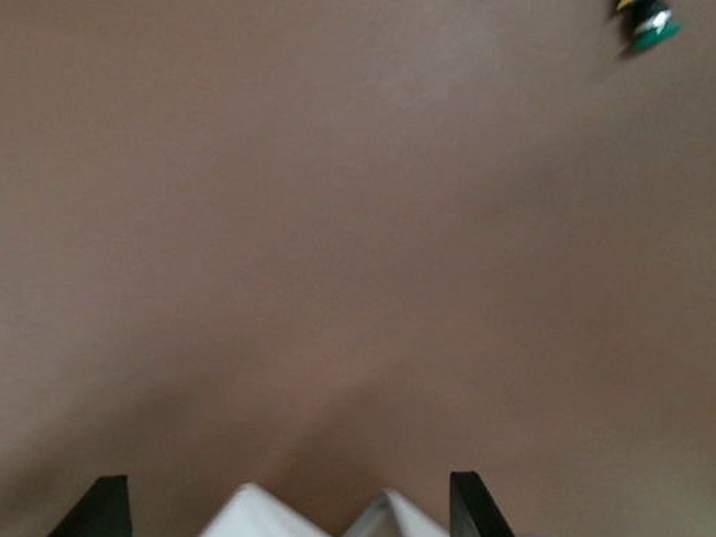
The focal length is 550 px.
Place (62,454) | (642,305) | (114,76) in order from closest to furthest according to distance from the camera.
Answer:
1. (114,76)
2. (62,454)
3. (642,305)

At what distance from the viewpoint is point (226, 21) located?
1.556 ft

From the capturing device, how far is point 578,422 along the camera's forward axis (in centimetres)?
56.1

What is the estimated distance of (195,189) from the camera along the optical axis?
0.49 metres

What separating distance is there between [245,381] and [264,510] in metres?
0.17

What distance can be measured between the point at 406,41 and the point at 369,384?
1.046ft

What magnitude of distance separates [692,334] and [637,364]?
0.207 feet

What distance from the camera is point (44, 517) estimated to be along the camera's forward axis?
1.659 feet

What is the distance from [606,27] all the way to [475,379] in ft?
1.15

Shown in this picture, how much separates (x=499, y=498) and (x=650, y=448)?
166mm

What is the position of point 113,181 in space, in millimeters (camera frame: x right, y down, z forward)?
(-220, -78, 478)

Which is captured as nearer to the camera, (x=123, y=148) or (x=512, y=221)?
(x=123, y=148)

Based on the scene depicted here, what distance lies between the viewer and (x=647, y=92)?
528mm

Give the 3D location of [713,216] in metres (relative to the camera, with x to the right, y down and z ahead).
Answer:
(0.347, -0.051, 0.552)

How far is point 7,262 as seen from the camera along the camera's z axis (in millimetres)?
475

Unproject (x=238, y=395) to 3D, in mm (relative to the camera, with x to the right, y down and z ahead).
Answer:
(-115, 122, 515)

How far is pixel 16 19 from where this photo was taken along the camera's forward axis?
0.45m

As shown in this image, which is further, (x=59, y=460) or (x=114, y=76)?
(x=59, y=460)

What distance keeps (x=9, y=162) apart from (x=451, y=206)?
401mm

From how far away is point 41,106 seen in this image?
1.519 feet

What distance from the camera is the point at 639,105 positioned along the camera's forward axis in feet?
1.73

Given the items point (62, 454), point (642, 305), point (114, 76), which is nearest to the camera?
point (114, 76)
